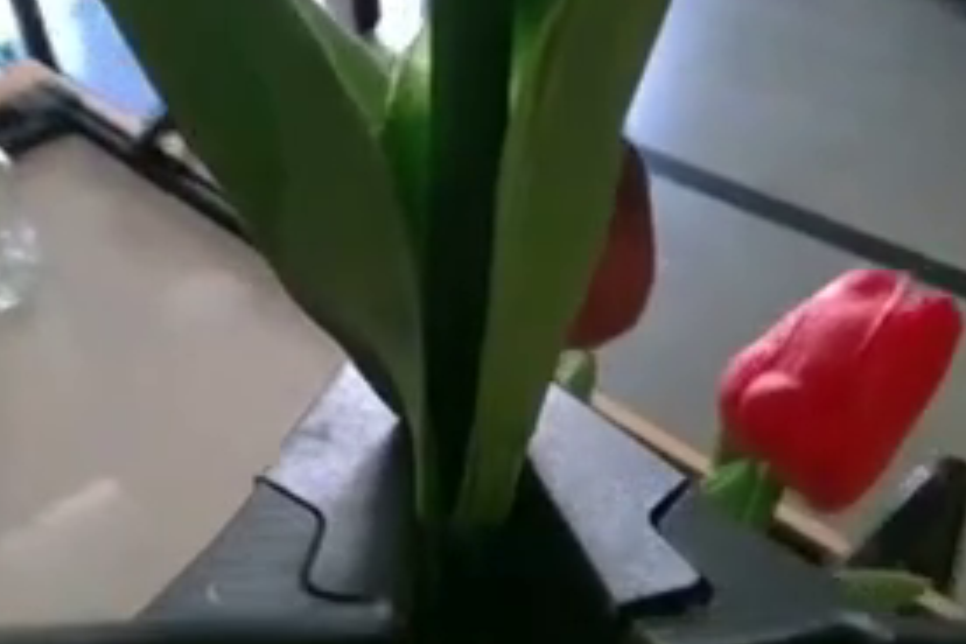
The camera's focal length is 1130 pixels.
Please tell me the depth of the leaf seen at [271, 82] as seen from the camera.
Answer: 3.3 inches
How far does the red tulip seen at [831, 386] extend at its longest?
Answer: 1.7 inches
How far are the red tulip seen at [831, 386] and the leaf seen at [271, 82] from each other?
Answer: 6.0 inches
